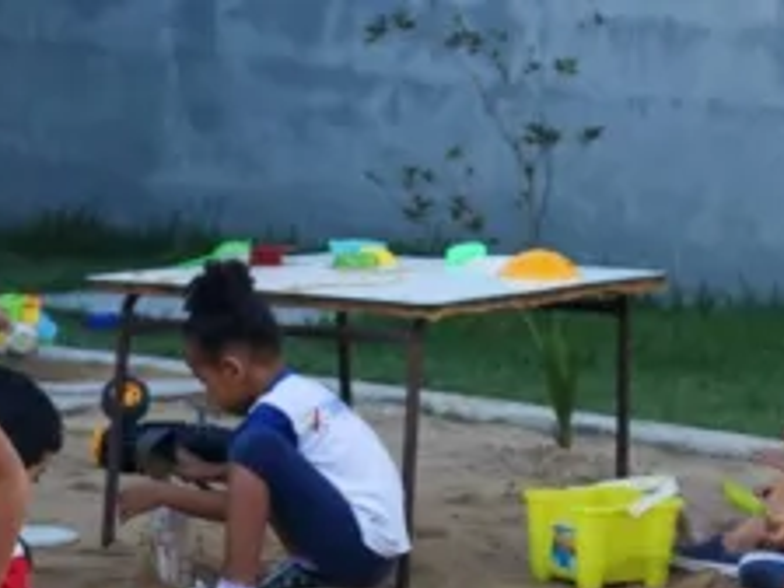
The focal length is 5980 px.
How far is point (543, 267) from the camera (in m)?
15.80
